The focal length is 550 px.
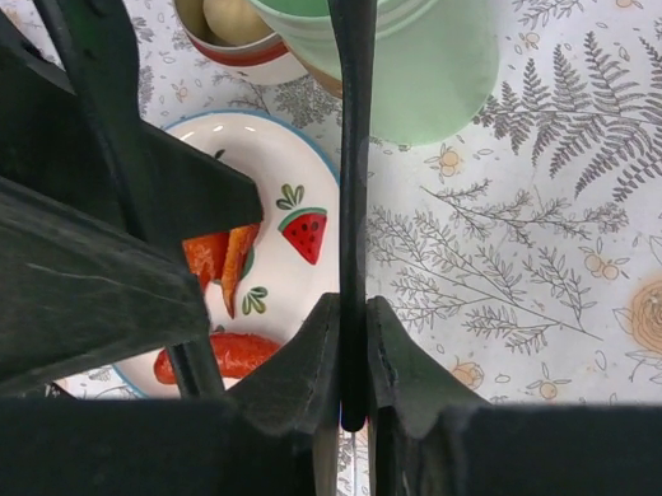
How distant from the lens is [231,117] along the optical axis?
380 millimetres

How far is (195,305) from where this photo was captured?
0.323 ft

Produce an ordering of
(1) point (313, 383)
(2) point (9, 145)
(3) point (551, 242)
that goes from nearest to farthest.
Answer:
(1) point (313, 383), (2) point (9, 145), (3) point (551, 242)

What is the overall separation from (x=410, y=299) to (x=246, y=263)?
113 mm

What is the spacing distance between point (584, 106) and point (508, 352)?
0.504 feet

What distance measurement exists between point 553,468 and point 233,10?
0.388 meters

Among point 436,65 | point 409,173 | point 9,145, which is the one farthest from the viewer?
point 409,173

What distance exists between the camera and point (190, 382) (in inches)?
5.03

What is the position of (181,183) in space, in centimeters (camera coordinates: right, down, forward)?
(-4.3, -1.8, 16.0)

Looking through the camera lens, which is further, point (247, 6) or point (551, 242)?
point (247, 6)

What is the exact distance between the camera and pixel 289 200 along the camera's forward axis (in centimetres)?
36.9

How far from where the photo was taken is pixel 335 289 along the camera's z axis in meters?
0.349

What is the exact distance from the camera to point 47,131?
0.513 feet

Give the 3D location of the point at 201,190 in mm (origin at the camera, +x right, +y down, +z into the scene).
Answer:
(-37, -17, 161)

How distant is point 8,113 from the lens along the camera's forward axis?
0.155 metres

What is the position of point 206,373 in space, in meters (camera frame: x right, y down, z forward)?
(-0.029, 0.029, 0.129)

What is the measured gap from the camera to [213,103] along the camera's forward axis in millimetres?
410

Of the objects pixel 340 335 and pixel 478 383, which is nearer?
pixel 340 335

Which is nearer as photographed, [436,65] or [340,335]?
[340,335]

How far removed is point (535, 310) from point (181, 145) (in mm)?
235

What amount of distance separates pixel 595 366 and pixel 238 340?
20.9 centimetres

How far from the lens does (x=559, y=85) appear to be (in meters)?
0.326

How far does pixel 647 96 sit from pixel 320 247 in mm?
215
